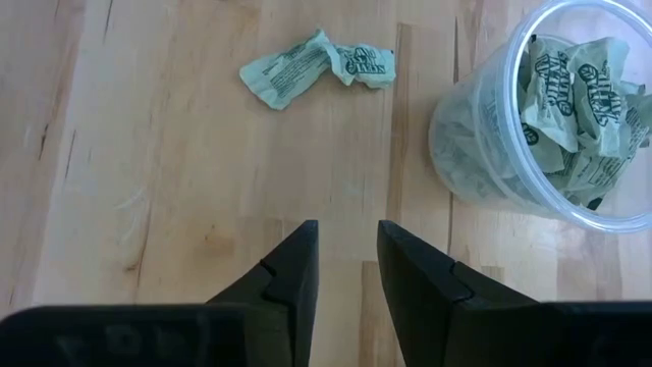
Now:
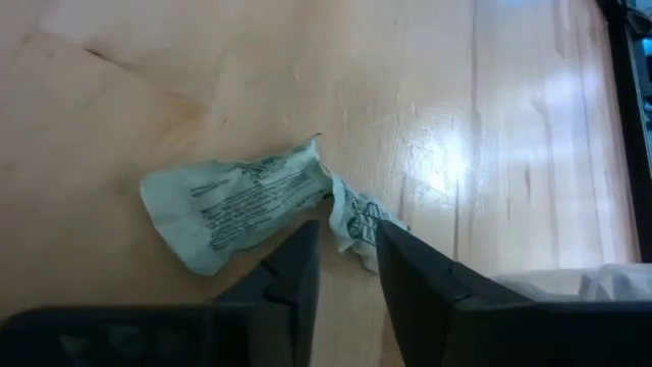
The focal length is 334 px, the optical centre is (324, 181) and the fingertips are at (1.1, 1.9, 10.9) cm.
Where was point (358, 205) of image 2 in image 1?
[349, 54]
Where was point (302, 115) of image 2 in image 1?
[314, 4]
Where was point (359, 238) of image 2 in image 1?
[356, 72]
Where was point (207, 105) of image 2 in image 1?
[259, 7]
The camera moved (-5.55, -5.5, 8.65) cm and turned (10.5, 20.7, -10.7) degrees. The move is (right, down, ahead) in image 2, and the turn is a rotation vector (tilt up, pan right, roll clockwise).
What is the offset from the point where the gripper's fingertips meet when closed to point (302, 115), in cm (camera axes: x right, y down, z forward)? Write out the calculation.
Match in image 1: (314, 4)
Lens distortion: small
Corrected for the turn = (314, 4) rotated by (-10.5, -20.7, 10.7) degrees = (221, 58)
Disparity in x = 221 - 302 = -81 px
Pixels from centre = 221 - 324 = -103 px
Depth = (focal length * move right - pixels from centre * move ahead) / disparity = (334 * (-5.55) - (-103) * 8.65) / (-81) = (-1853.7 - (-890.95)) / (-81) = -962.75 / (-81) = 11.9 cm
Right of the camera = (x - centre x) * depth / focal length = (302 - 324) * 11.9 / 334 = -0.8 cm
Down from the camera = (y - centre y) * depth / focal length = (115 - 181) * 11.9 / 334 = -2.4 cm
From the fingertips = (right, down, depth) - fingertips = (-0.8, -2.4, 11.9) - (1.1, 1.9, 10.9) = (-1.9, -4.3, 1.0) cm
Would the fingertips close on that exact spot? no
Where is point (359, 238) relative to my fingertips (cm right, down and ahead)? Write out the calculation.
Match in image 1: (356, 72)
Lens distortion: small
Corrected for the turn = (356, 72) rotated by (-10.5, -20.7, 10.7) degrees = (249, 132)
Disparity in x = 249 - 359 = -110 px
Pixels from centre = 249 - 324 = -75 px
Depth = (focal length * move right - pixels from centre * move ahead) / disparity = (334 * (-5.55) - (-75) * 8.65) / (-110) = (-1853.7 - (-648.75)) / (-110) = -1204.95 / (-110) = 11.0 cm
Right of the camera = (x - centre x) * depth / focal length = (359 - 324) * 11.0 / 334 = 1.2 cm
Down from the camera = (y - centre y) * depth / focal length = (238 - 181) * 11.0 / 334 = 1.9 cm
From the fingertips = (right, down, depth) - fingertips = (1.2, 1.9, 11.0) - (1.1, 1.9, 10.9) = (0.1, 0.0, 0.1) cm
Would the fingertips close on that exact spot? yes
